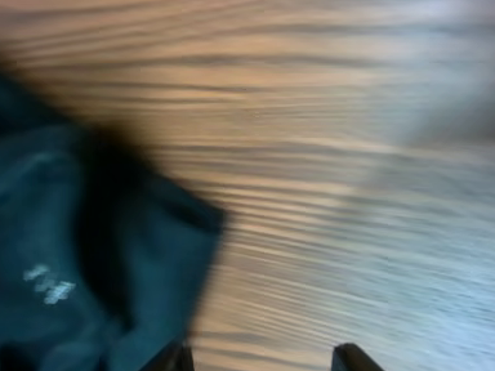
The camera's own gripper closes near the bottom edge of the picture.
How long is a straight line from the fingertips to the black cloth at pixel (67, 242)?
12.3 centimeters
